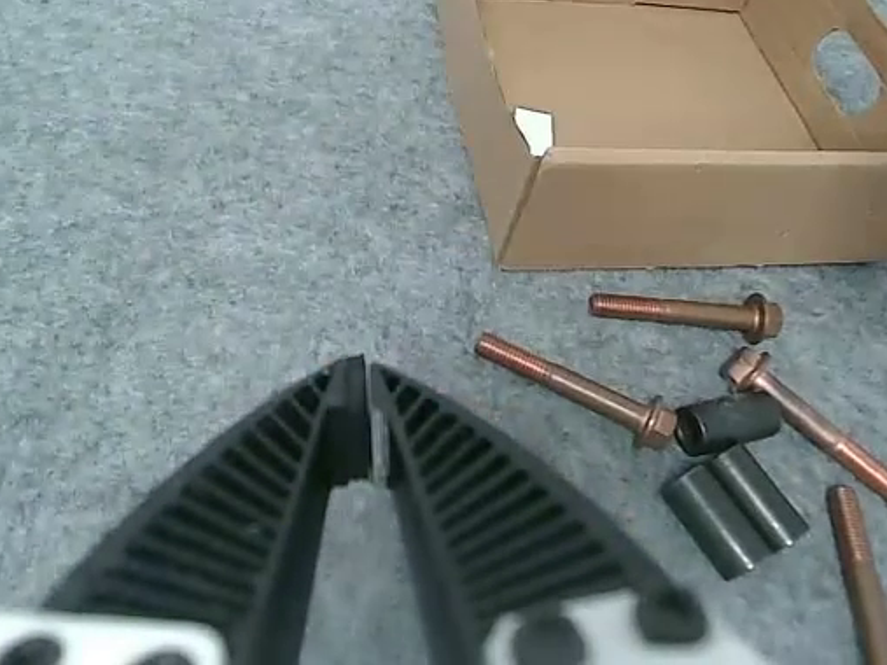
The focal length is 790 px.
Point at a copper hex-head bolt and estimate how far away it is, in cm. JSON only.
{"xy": [758, 319], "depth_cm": 31.1}
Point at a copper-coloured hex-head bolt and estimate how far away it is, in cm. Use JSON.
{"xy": [649, 420], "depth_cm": 27.3}
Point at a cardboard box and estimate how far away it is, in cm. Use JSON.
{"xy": [649, 114], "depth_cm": 39.2}
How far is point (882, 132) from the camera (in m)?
0.36
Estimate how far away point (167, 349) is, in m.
0.27
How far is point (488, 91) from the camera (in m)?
0.31
